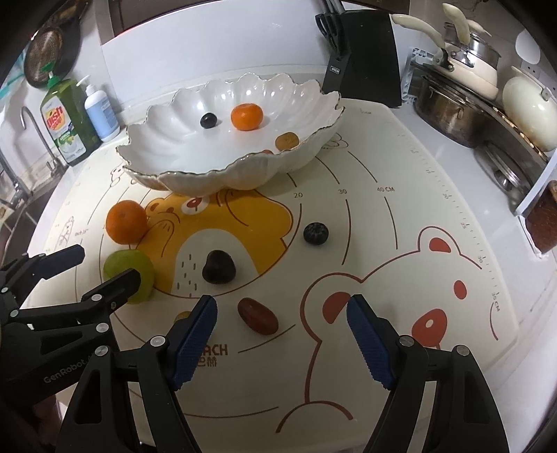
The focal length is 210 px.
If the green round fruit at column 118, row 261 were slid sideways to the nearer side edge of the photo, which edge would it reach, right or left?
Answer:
Left
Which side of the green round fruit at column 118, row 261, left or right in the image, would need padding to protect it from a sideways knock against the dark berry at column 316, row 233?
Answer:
Right
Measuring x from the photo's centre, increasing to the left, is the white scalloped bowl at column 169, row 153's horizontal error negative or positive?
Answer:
Positive
